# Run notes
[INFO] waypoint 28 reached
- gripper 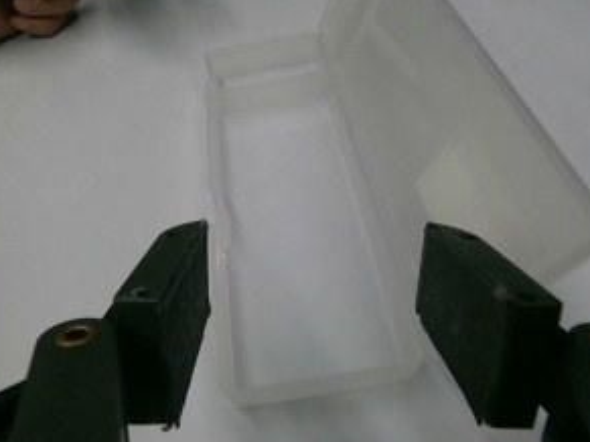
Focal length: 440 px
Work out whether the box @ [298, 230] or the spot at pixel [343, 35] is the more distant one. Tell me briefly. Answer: The spot at pixel [343, 35], I'd say.
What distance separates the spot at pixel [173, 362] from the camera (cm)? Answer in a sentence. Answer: I'd say 7.4 cm.
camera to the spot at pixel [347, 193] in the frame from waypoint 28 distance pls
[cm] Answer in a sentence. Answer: The camera is 22.0 cm from the spot at pixel [347, 193] in the frame from waypoint 28.
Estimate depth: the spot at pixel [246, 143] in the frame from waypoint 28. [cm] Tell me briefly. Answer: Looks like 24.9 cm.
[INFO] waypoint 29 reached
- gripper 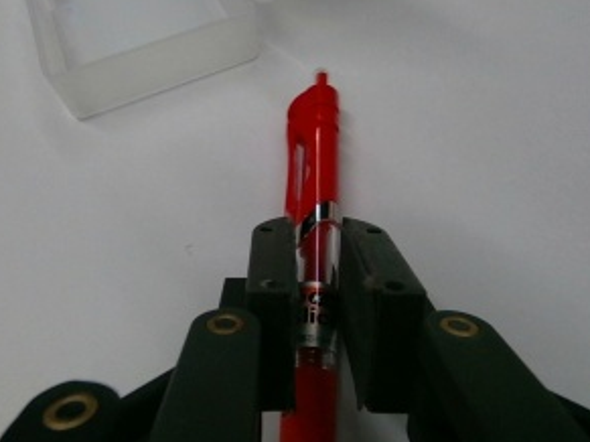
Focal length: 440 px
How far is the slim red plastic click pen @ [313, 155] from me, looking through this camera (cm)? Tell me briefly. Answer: Estimated at 11.0 cm.
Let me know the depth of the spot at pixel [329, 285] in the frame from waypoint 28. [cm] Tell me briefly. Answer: 19.1 cm from the camera.
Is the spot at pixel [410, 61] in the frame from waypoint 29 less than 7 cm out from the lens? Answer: no
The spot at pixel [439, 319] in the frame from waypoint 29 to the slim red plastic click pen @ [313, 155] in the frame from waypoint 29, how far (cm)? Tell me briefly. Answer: Best guess: 5.3 cm.
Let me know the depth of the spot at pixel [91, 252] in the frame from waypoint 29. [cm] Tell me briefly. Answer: Around 12.3 cm.
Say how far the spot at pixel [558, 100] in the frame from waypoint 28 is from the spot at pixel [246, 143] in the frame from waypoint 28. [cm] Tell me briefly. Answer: Somewhere around 17.1 cm.
